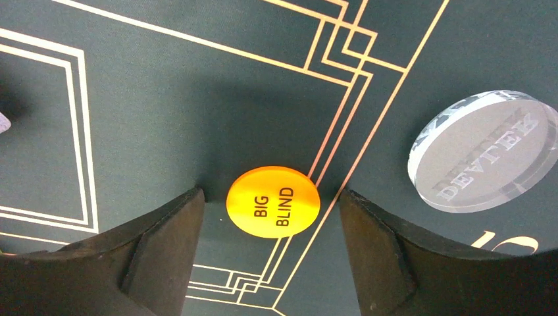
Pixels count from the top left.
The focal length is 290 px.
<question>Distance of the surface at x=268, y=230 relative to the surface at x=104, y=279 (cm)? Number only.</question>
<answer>10.3</answer>
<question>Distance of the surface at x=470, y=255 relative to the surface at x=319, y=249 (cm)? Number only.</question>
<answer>12.1</answer>
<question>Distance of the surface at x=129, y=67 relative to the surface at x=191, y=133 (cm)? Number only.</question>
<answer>3.6</answer>
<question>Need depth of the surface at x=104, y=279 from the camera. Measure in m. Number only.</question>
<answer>0.063</answer>
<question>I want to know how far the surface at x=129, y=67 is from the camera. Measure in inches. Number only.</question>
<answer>4.3</answer>
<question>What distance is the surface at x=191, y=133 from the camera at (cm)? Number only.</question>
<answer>12.8</answer>
